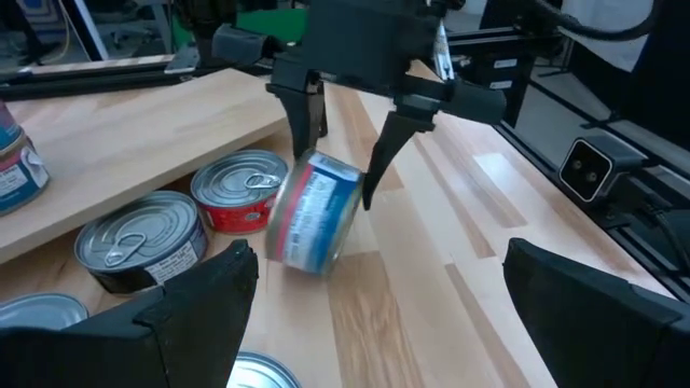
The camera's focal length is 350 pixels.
What's the z-distance of the spot at [343, 262] from the camera?
(a) 0.082 m
(b) 0.273 m
(c) 0.183 m
(d) 0.123 m
b
Has the spot at [457, 314] got more than 0.1 m of space between it and the camera?
(a) No
(b) Yes
b
How far off is the spot at [406, 277] from whoever took this picture?
(a) 0.135 m
(b) 0.071 m
(c) 0.259 m
(d) 0.497 m
c
The spot at [320, 292] and the spot at [447, 340]: which of them is farther from the lens?
(a) the spot at [320, 292]
(b) the spot at [447, 340]
a
